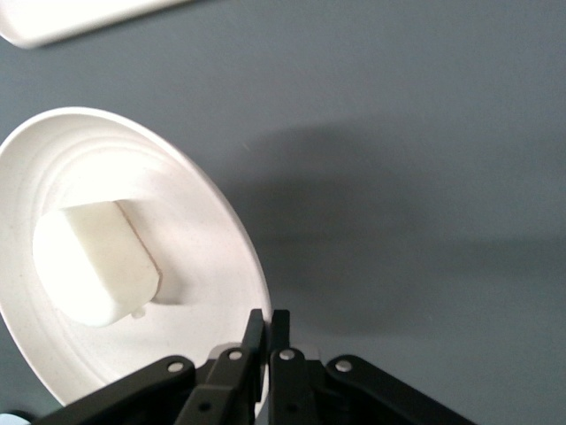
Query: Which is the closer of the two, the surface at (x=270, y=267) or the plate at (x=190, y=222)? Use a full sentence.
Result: Of the plate at (x=190, y=222) and the surface at (x=270, y=267), the one nearer the lens is the plate at (x=190, y=222).
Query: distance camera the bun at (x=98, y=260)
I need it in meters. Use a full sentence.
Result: The depth of the bun at (x=98, y=260) is 0.163 m.
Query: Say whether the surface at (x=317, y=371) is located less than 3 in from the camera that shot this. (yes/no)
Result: no
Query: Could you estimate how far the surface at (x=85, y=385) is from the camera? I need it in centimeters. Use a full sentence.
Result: The camera sees the surface at (x=85, y=385) at a depth of 21.5 cm.
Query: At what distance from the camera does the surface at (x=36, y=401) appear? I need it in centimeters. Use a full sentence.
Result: Measured from the camera, the surface at (x=36, y=401) is 50.3 cm away.
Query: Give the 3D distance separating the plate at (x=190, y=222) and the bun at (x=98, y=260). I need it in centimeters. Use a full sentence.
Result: From the plate at (x=190, y=222) to the bun at (x=98, y=260) it is 4.6 cm.
